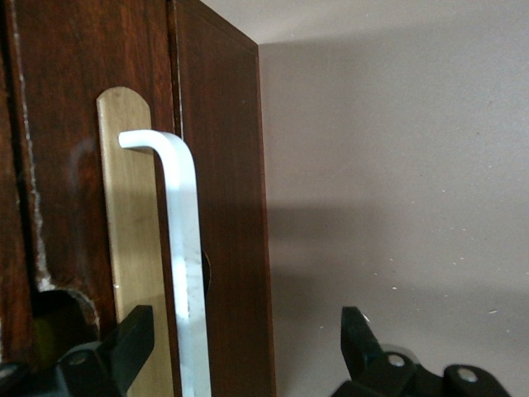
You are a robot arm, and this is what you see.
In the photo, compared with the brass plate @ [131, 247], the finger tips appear lower.
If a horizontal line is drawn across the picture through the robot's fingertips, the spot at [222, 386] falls below it.
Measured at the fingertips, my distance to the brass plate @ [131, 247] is 0.069 meters.
